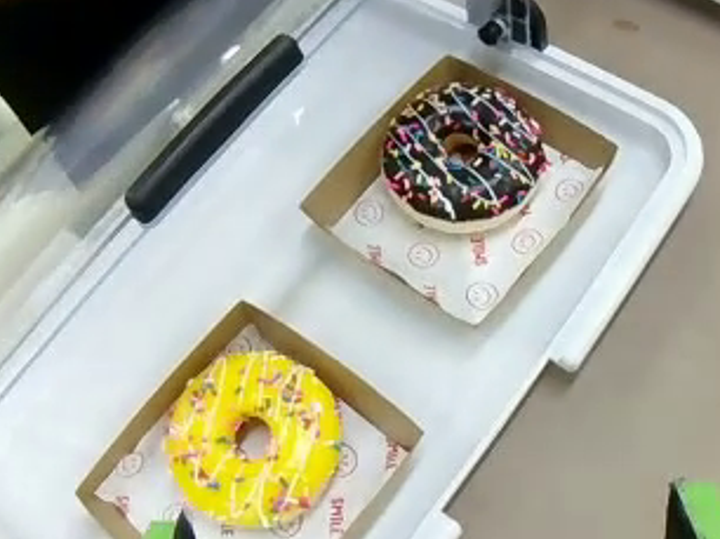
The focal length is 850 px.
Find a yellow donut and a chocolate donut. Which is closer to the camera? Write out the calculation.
Yellow donut: at (234, 488), depth ≈ 41.3 cm
Chocolate donut: at (464, 154), depth ≈ 50.7 cm
Depths: 41.3 < 50.7
Answer: yellow donut
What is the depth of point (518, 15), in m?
0.497
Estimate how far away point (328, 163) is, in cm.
52.9
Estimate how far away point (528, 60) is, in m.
0.530
